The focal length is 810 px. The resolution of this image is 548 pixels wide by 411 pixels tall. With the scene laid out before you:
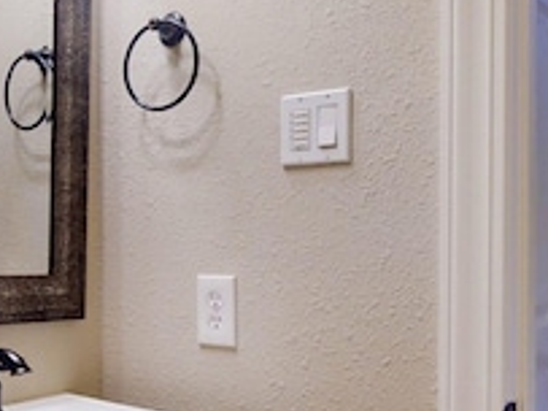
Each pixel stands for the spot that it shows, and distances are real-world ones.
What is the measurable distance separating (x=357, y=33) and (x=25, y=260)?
2.17 ft

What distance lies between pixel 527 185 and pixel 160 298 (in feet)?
2.00

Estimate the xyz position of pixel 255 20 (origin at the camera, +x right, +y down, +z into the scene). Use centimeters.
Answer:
(-4, -31, 141)

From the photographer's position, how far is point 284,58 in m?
1.39

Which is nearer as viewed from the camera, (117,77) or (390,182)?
(390,182)

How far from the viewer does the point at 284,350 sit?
1365mm

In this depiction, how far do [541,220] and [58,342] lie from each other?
0.84m

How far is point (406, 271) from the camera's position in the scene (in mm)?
1293

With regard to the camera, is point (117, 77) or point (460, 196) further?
point (117, 77)

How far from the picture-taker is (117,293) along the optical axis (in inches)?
60.1

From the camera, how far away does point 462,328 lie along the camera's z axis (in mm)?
1248

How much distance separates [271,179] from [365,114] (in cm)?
18

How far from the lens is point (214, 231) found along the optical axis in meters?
1.43

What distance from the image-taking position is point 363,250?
4.34ft

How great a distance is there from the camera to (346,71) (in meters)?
1.35

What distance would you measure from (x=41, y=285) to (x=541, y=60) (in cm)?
90

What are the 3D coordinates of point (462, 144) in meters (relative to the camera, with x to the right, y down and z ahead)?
(0.25, -0.08, 1.26)

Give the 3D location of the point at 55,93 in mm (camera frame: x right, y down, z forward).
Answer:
(-399, -209, 1456)

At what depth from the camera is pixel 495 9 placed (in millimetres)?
1257

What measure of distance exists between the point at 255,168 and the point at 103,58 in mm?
396
